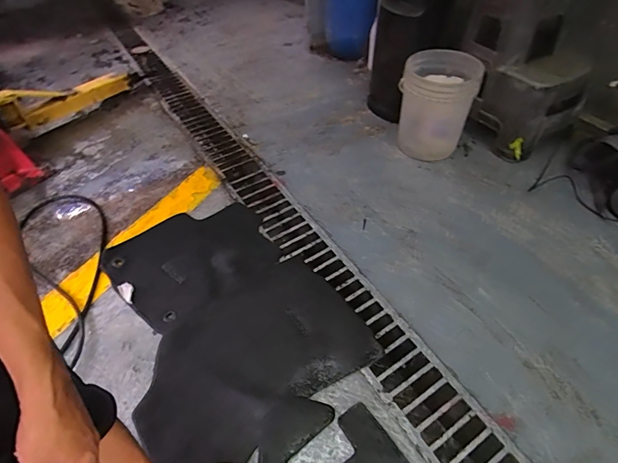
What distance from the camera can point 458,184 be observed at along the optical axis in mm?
1639

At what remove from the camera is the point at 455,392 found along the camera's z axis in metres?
1.046

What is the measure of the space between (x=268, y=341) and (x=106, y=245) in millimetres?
745

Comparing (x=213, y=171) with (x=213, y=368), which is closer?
(x=213, y=368)

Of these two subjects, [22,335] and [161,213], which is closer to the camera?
[22,335]

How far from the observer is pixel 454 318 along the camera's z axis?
1.198m

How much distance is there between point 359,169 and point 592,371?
1.091 meters

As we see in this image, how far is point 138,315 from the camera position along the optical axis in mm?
1204

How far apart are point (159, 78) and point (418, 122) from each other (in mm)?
1639

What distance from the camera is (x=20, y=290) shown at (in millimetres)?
360

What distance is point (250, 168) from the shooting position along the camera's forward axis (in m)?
1.930

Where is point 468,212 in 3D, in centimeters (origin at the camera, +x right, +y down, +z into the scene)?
(63.8, -7.7, 151.3)

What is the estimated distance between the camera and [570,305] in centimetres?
121.9

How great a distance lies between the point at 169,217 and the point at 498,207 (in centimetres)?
132.3

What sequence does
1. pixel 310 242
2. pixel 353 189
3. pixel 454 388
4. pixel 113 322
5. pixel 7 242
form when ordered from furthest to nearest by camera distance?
pixel 353 189 > pixel 310 242 > pixel 113 322 > pixel 454 388 > pixel 7 242

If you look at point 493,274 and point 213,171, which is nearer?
point 493,274

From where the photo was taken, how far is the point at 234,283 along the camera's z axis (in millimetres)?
1278

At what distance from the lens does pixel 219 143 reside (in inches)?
80.48

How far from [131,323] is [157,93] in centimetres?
154.8

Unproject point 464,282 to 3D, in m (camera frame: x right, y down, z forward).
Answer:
(0.530, 0.175, 1.284)

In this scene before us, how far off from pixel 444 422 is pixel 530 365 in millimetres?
302

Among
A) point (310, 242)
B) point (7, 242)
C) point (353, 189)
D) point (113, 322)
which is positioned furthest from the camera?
point (353, 189)

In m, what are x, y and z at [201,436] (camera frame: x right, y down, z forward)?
(-0.270, 0.519, 0.953)
